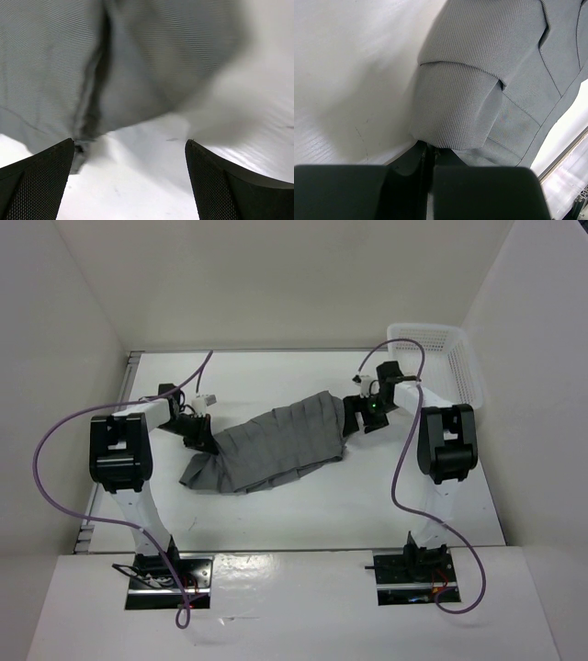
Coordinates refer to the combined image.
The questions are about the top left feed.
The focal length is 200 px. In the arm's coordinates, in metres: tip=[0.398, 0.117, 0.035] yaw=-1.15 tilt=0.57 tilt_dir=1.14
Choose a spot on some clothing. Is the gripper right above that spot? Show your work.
Clothing: at (97, 59)
Where the gripper would land: (140, 129)
Offset right in the image ≈ -0.025 m
Offset up in the image ≈ 0.058 m
Image right, in the arm's axes = (cos(yaw), sin(yaw)) = (cos(-1.15), sin(-1.15)) = (0.408, -0.913)
Image up, in the arm's axes = (-sin(yaw), cos(yaw)) = (0.913, 0.408)
Move = offset right * image right + offset up * image up = -0.025 * (0.408, -0.913) + 0.058 * (0.913, 0.408) = (0.043, 0.046) m
Target = tip + move = (0.398, 0.117) + (0.043, 0.046) = (0.441, 0.163) m
Distance to move = sqrt(0.043^2 + 0.046^2) = 0.063 m
Lined up (within 0.02 m)? 0.063 >= 0.02, so no
